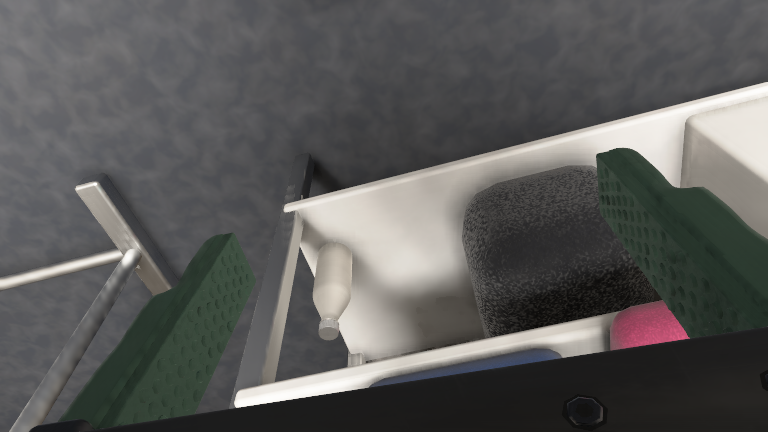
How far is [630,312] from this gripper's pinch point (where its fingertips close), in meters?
0.392

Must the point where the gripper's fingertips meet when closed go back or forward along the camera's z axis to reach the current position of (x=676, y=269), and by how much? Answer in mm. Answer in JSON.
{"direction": "back", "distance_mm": 53}

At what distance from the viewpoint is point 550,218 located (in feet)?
2.336

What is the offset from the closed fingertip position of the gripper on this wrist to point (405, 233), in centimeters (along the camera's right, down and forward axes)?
(3.2, 3.1, 76.9)

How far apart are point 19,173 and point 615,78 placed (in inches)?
51.04

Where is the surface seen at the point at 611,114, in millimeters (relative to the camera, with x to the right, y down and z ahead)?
(486, -217, 1050)

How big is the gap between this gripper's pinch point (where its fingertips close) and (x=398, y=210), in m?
0.740

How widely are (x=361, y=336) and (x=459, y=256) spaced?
0.966ft

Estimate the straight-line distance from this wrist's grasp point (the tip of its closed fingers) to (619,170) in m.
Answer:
0.060

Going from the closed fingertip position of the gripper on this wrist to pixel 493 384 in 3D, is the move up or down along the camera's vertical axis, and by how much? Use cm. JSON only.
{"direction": "down", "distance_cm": 1.9}

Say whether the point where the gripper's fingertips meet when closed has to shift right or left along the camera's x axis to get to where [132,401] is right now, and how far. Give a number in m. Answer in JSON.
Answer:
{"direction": "left", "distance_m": 0.059}

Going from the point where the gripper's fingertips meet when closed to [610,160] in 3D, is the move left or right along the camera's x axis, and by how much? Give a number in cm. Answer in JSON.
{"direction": "right", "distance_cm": 5.3}

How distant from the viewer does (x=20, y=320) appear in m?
1.338

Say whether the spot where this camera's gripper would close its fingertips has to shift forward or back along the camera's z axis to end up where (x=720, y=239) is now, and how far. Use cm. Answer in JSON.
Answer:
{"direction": "back", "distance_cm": 6.0}

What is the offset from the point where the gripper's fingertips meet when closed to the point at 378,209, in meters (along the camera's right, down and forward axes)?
(-0.018, -0.014, 0.737)

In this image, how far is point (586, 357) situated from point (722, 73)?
3.930ft

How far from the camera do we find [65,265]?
3.882 ft

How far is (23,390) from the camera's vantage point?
1503mm

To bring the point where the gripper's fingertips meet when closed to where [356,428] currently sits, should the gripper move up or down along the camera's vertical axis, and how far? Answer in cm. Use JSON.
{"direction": "down", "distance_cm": 2.4}

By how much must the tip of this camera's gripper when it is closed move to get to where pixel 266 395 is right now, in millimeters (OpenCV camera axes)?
(-141, 200, 401)
